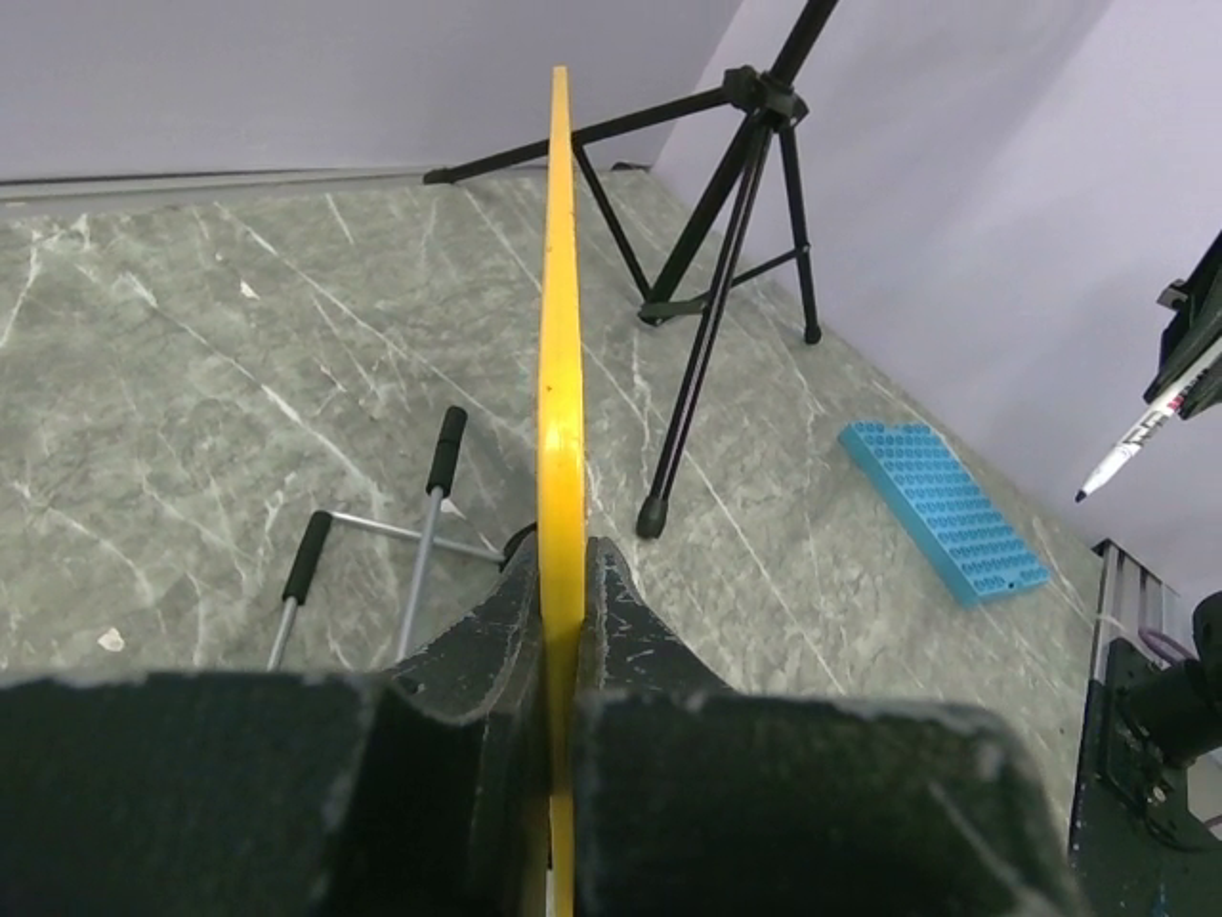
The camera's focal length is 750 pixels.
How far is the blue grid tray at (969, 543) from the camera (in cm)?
67.2
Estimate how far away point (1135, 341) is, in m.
0.747
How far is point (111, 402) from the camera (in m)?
0.377
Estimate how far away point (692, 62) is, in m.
0.885
